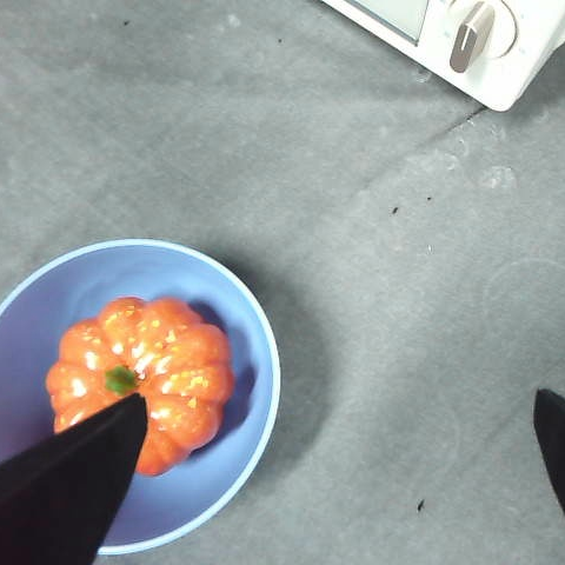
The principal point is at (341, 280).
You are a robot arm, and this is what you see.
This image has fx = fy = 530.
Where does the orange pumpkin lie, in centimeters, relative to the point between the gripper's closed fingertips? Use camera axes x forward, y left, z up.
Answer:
11.3, 8.3, -0.1
